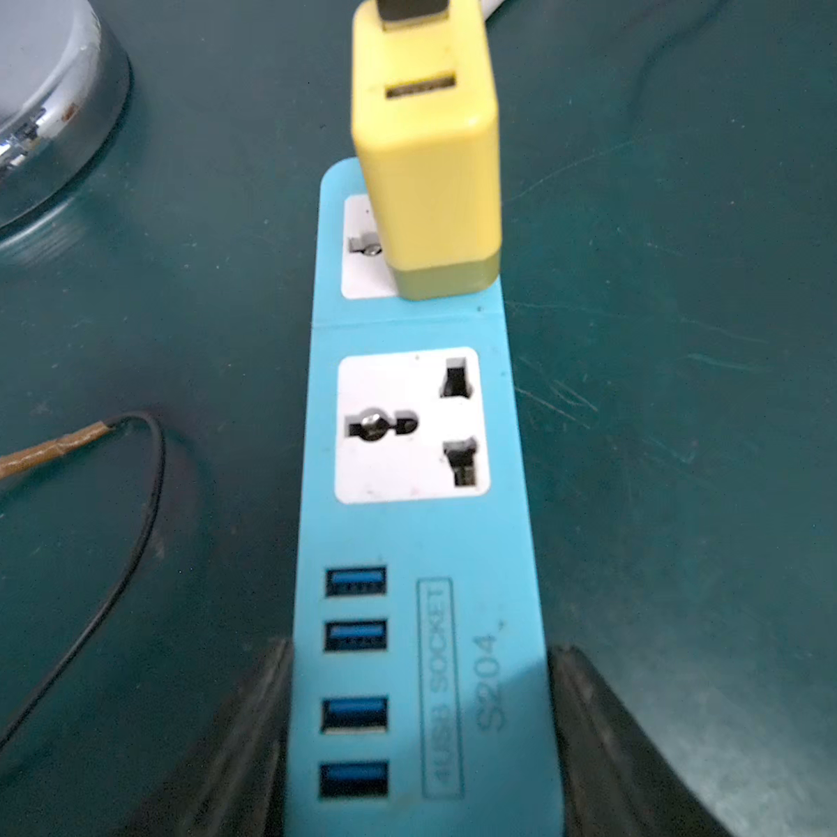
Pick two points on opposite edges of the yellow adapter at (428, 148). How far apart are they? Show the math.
Real size ≈ 2.4 cm
Endpoints: (356, 151), (498, 147)
Apparent size = √((498 - 356)² + (151 - 147)²) = 142 px
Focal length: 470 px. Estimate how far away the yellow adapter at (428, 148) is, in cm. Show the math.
Depth = focal length × real size / apparent size = 470 × 2.4 / 142 = 7.9 cm
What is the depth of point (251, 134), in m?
0.186
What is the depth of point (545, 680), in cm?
7.9
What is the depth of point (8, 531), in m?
0.133
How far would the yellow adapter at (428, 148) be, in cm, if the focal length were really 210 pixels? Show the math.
Depth = focal length × real size / apparent size = 210 × 2.4 / 142 = 3.5 cm
